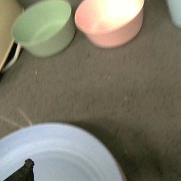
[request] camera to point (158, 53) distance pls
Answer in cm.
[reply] 37.9
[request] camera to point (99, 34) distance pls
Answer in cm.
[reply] 39.4
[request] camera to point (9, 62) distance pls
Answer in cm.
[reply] 48.7
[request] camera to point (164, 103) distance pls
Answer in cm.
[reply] 32.2
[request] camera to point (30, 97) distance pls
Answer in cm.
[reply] 42.1
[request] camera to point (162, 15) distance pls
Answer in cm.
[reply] 42.6
